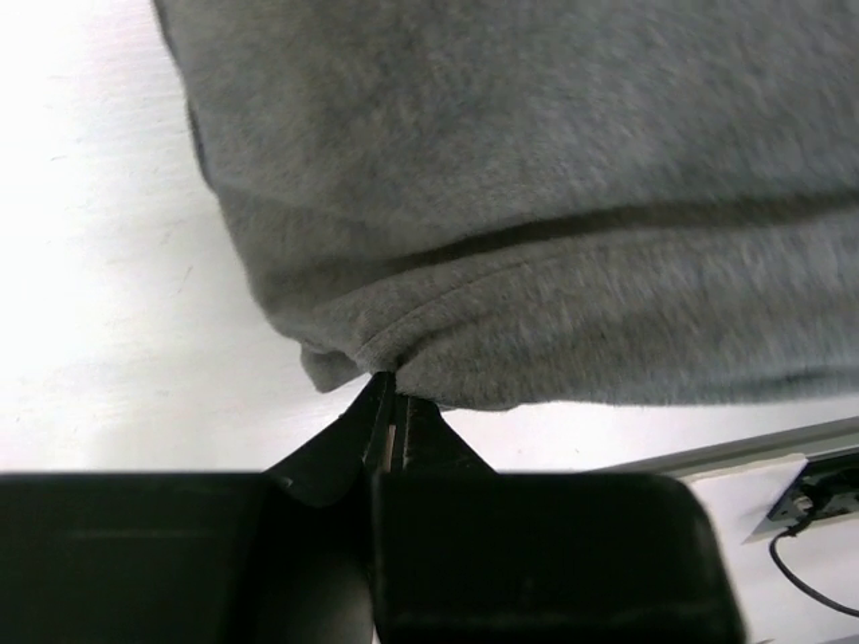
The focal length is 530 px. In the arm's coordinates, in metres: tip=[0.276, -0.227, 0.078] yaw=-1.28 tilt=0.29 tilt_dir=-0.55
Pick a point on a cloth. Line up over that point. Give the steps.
Cloth: pixel (499, 201)
Where the gripper would land: (368, 260)
Offset right in the picture ≈ 0.033 m
Offset up in the picture ≈ 0.042 m
Picture right, in the arm's axes = (cos(yaw), sin(yaw)) = (cos(-1.28), sin(-1.28)) = (0.287, -0.958)
Picture up, in the arm's axes = (-sin(yaw), cos(yaw)) = (0.958, 0.287)
Move = offset right · picture right + offset up · picture up = 0.033 · (0.287, -0.958) + 0.042 · (0.958, 0.287) = (0.050, -0.020) m
Target = tip + move = (0.276, -0.227) + (0.050, -0.020) = (0.326, -0.247) m
Length of the move = √(0.050² + (-0.020)²) = 0.054 m
Lined up already (within 0.02 m)? 0.054 ≥ 0.02, so no
